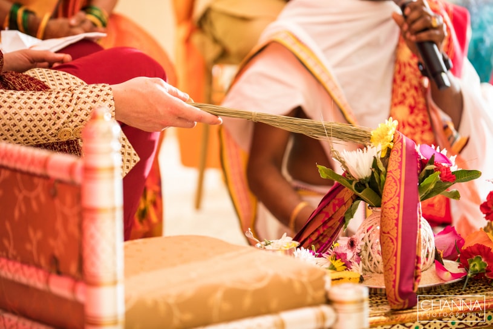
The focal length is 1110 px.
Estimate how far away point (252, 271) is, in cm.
128.7
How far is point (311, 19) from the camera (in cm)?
224.8
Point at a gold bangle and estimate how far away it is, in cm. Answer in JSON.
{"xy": [296, 214], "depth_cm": 210.5}
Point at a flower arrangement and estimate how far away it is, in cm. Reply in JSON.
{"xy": [375, 169], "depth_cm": 156.8}
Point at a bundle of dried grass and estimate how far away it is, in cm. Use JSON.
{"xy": [297, 124], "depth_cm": 166.7}
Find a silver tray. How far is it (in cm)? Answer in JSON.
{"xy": [425, 276], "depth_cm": 158.9}
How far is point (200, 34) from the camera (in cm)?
283.4
